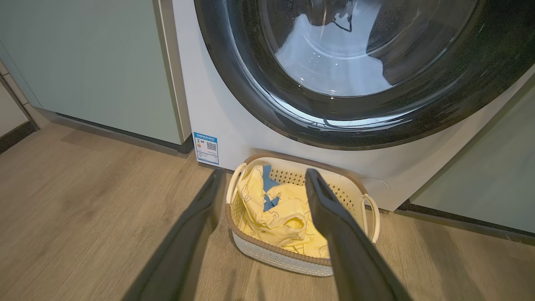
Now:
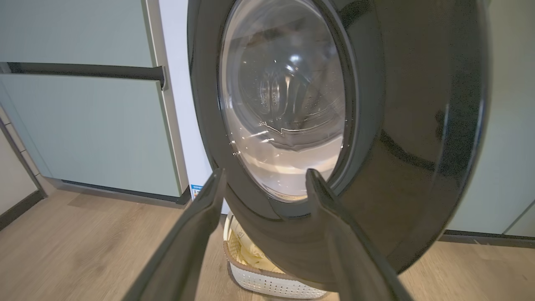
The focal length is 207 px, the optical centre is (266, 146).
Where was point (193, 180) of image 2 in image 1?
[196, 128]
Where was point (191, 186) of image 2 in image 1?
[194, 134]
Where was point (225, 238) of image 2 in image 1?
[229, 200]
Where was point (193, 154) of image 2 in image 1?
[196, 94]
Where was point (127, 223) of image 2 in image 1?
[123, 167]
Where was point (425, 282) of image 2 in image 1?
[447, 274]
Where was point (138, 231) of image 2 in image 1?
[133, 177]
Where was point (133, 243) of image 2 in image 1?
[127, 189]
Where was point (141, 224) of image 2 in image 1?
[137, 170]
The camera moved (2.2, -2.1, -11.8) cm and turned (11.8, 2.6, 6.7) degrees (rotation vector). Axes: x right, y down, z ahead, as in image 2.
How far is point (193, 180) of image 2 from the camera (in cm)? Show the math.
Match in image 1: (196, 128)
Lens distortion: small
Corrected for the turn = (196, 128) rotated by (-11.8, -2.6, -6.7) degrees = (186, 180)
Shift in x = 186 - 193 = -7 px, too small to triangulate
Depth ≈ 64.0 cm
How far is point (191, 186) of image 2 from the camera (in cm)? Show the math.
Match in image 1: (194, 134)
Lens distortion: small
Corrected for the turn = (194, 134) rotated by (-11.8, -2.6, -6.7) degrees = (184, 186)
Shift in x = 184 - 191 = -7 px, too small to triangulate
Depth ≈ 65.7 cm
